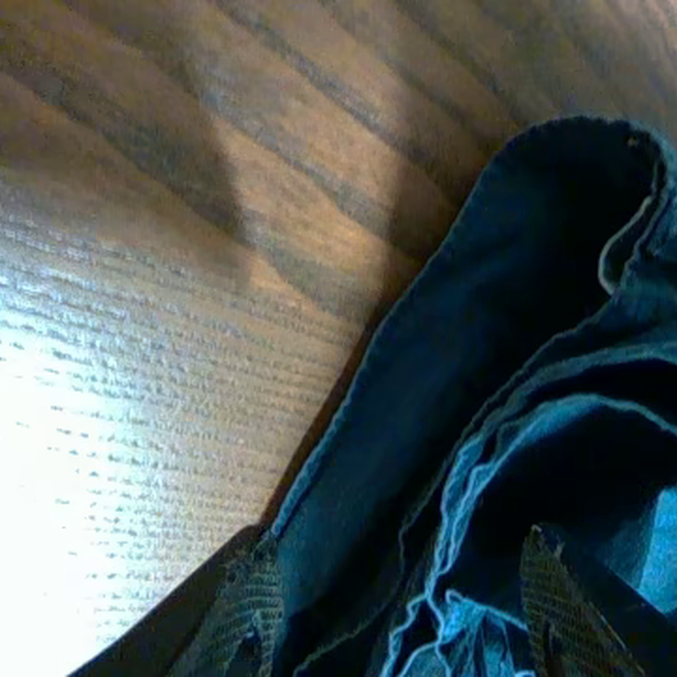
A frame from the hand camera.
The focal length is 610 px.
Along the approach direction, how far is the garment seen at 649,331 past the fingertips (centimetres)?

About 4.3cm.

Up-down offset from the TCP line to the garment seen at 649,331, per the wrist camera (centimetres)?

Shift 1.9cm up to line up.

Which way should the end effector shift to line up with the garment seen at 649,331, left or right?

I'm going with right.

